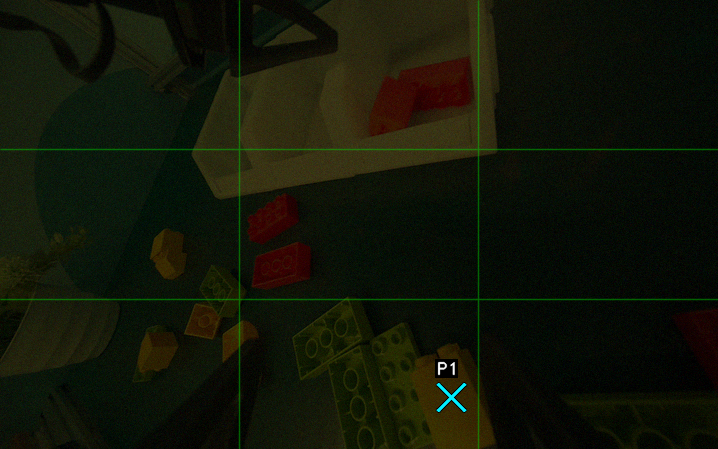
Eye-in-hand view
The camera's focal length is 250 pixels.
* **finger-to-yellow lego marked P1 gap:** 3.2 inches
